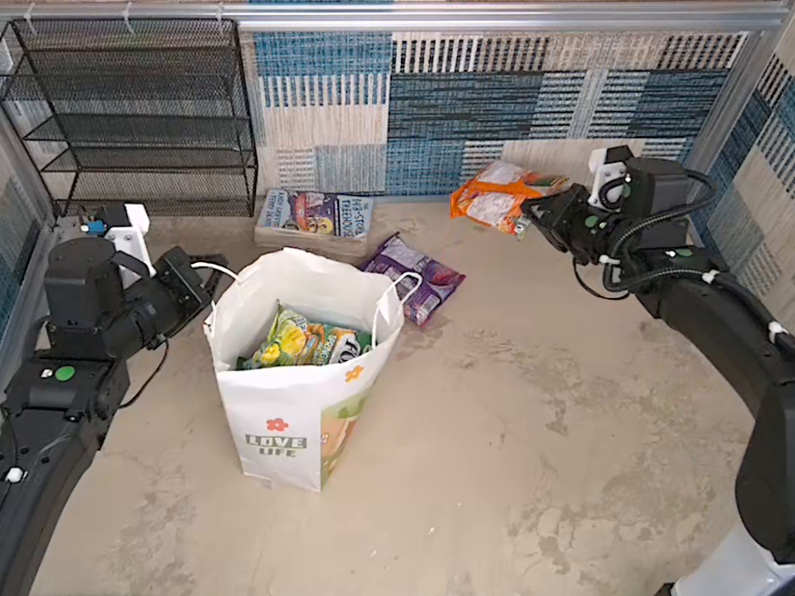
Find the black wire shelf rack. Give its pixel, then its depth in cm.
(93, 92), 107.6 cm
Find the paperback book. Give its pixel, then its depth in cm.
(324, 214), 119.3 cm
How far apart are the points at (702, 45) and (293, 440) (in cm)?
88.8
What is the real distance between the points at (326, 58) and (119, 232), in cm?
51.6
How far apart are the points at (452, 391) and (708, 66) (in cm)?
67.8
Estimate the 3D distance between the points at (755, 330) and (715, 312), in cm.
4.0
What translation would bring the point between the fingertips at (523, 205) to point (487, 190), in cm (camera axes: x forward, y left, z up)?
5.9, 3.7, 2.7
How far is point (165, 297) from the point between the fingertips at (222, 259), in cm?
11.4
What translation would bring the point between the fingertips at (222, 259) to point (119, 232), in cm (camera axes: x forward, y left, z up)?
-7.7, 9.3, 2.8
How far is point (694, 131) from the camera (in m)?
1.192
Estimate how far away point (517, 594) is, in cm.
80.8
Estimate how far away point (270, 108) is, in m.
1.132
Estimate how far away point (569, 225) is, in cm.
81.3
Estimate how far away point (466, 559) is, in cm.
83.8
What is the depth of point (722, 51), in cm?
106.5
